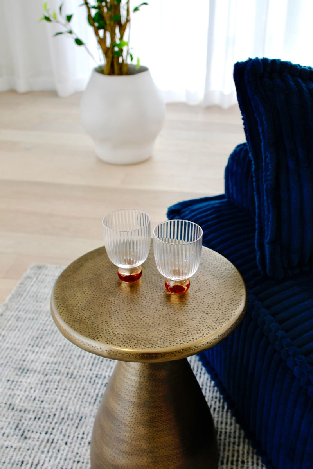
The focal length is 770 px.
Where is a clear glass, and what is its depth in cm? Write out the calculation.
Pixel: (178, 251)
Opposite edges: (177, 292), (178, 220)
Size in the image = sqrt((178 - 177)^2 + (292 - 220)^2) = 72 px
True size: about 13.5 cm
Distance from the camera = focal length * true size / size in the image = 770 * 13.5 / 72 = 144.4 cm
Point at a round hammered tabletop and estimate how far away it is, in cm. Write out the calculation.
Pixel: (147, 309)
Opposite edges: (51, 309), (245, 306)
Size in the image = sqrt((245 - 51)^2 + (309 - 306)^2) = 194 px
True size: about 35.4 cm
Distance from the camera = focal length * true size / size in the image = 770 * 35.4 / 194 = 140.5 cm
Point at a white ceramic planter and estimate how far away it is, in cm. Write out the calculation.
Pixel: (122, 115)
Opposite edges: (125, 164), (129, 65)
Size in the image = sqrt((129 - 125)^2 + (164 - 65)^2) = 99 px
True size: about 35.6 cm
Distance from the camera = focal length * true size / size in the image = 770 * 35.6 / 99 = 276.9 cm
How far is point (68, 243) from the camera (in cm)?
236.0
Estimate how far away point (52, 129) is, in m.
3.295
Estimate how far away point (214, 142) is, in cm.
314.2
